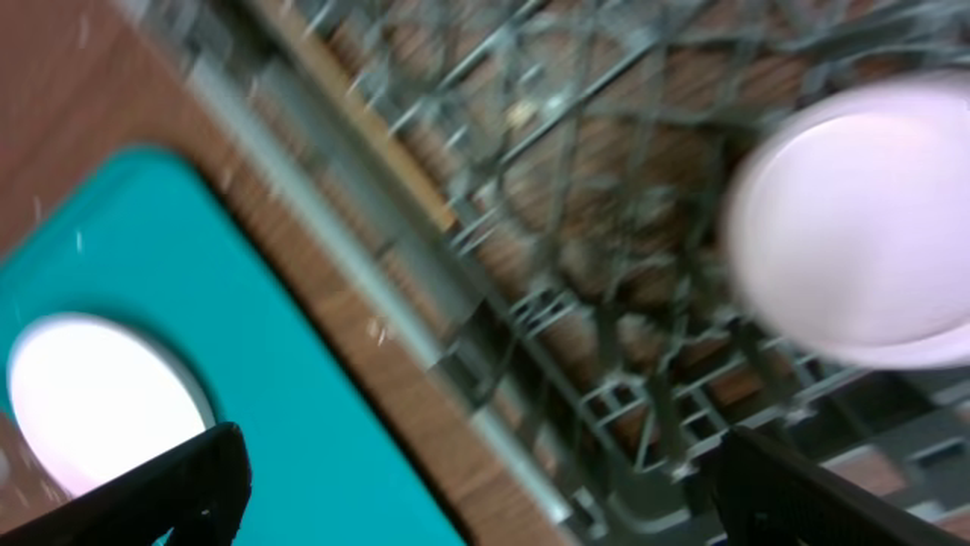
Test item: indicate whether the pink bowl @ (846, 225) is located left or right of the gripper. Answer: Right for the pink bowl @ (846, 225).
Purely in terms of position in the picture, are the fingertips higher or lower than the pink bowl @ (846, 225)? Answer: The fingertips are lower in the picture.
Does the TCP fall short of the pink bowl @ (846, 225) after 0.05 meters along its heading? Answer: Yep
